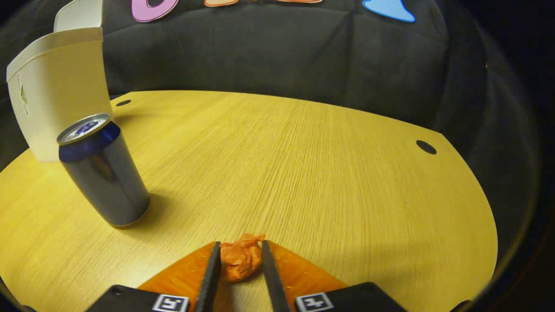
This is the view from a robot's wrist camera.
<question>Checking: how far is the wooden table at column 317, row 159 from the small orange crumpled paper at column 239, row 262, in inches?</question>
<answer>About 7.8 inches</answer>
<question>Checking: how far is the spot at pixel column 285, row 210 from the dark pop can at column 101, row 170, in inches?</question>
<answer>About 6.9 inches</answer>
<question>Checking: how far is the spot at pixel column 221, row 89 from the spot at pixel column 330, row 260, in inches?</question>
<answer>About 24.7 inches</answer>
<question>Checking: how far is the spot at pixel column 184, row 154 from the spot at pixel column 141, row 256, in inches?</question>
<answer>About 7.0 inches</answer>
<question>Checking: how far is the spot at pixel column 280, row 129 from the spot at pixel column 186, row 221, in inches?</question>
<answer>About 9.8 inches</answer>
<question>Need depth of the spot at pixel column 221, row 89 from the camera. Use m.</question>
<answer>About 0.614 meters</answer>
